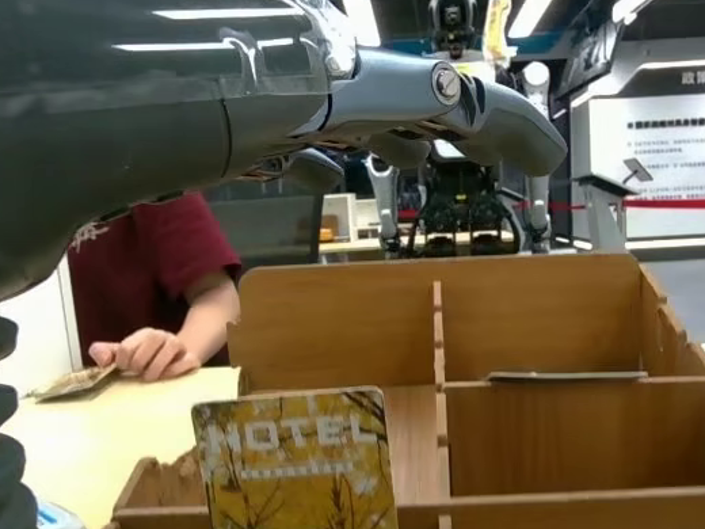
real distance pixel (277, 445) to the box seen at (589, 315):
169 mm
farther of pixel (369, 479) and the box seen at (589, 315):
The box seen at (589, 315)
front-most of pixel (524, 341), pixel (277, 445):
Pixel (277, 445)
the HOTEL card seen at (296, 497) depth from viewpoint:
164 mm
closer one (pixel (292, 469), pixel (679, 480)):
Pixel (292, 469)
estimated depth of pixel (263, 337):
284 mm
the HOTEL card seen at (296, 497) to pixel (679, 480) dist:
137 mm
